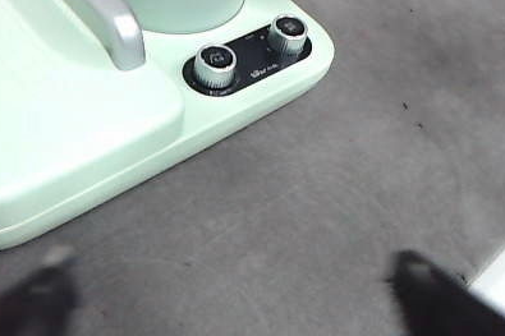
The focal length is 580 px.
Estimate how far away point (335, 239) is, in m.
0.466
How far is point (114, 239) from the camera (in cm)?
43.0
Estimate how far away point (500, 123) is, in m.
0.593
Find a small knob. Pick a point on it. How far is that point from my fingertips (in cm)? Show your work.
Where the fingertips would meet: at (240, 271), depth ≈ 12.3 cm
Small knob: at (216, 60), depth ≈ 46.8 cm
Ahead = object depth − fingertip depth = 46.8 − 12.3 = 34.5 cm
Right of the fingertips ≈ -1.7 cm
Down from the fingertips ≈ -8.8 cm
Straight-line distance = √(ahead² + right² + down²) = √(34.5² + (-1.7)² + (-8.8)²) = 35.6 cm
